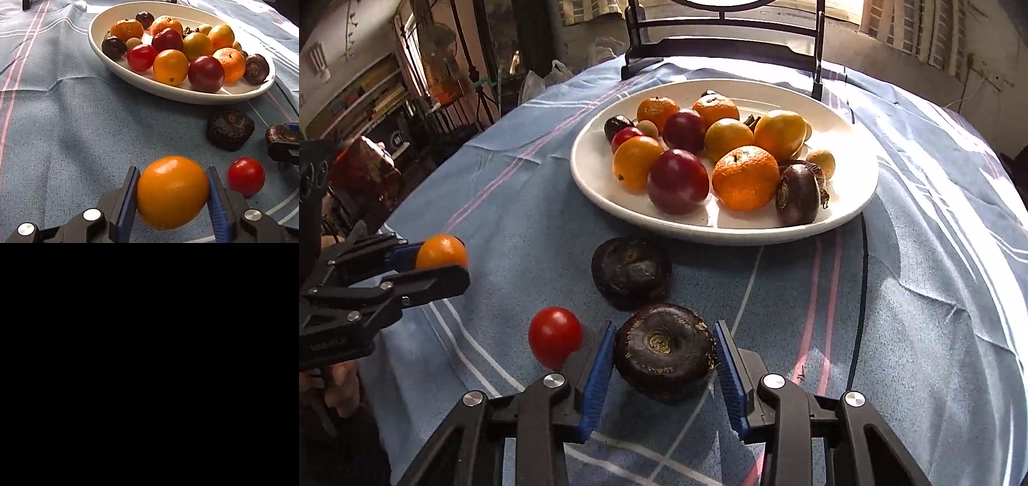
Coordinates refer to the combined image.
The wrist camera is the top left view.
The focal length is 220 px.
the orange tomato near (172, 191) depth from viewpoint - 9.5 cm
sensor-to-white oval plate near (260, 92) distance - 21.5 cm
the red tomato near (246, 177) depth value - 15.3 cm
